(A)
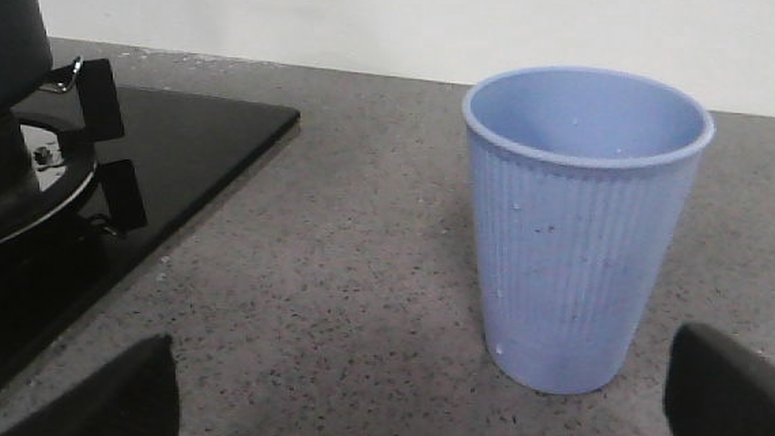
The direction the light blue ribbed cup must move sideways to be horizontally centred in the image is left.
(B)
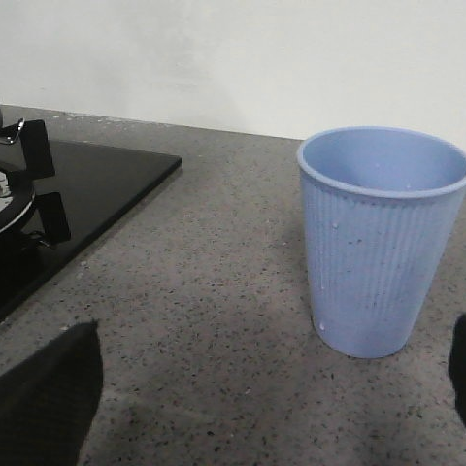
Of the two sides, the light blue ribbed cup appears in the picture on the right.
